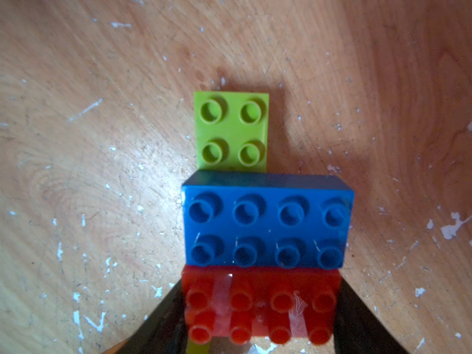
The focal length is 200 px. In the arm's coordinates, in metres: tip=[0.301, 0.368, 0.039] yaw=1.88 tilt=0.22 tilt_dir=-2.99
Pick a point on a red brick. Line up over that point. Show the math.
Red brick: pixel (260, 319)
Going straight down, the gripper lands at: (263, 286)
Gap right in the image ≈ -0.001 m
Gap up in the image ≈ -0.001 m
Image right, in the arm's axes = (cos(yaw), sin(yaw)) = (cos(1.88), sin(1.88)) = (-0.304, 0.953)
Image up, in the arm's axes = (-sin(yaw), cos(yaw)) = (-0.953, -0.304)
Move = gap right * image right + gap up * image up = -0.001 * (-0.304, 0.953) + (-0.001) * (-0.953, -0.304) = (0.001, -0.001) m
Goal = tip + move = (0.301, 0.368) + (0.001, -0.001) = (0.302, 0.367) m
Length of the move = sqrt(0.001^2 + (-0.001)^2) = 0.001 m
Lined up before the move (within 0.02 m)? 0.001 < 0.02, so yes
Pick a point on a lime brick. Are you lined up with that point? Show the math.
Lime brick: pixel (232, 132)
Going straight down, the gripper lands at: (263, 286)
Gap right in the image ≈ -0.013 m
Gap up in the image ≈ 0.067 m
Image right, in the arm's axes = (cos(yaw), sin(yaw)) = (cos(1.88), sin(1.88)) = (-0.304, 0.953)
Image up, in the arm's axes = (-sin(yaw), cos(yaw)) = (-0.953, -0.304)
Move = gap right * image right + gap up * image up = -0.013 * (-0.304, 0.953) + 0.067 * (-0.953, -0.304) = (-0.060, -0.033) m
Goal = tip + move = (0.301, 0.368) + (-0.060, -0.033) = (0.241, 0.335) m
Length of the move = sqrt((-0.060)^2 + (-0.033)^2) = 0.068 m
Lined up (within 0.02 m)? 0.068 >= 0.02, so no
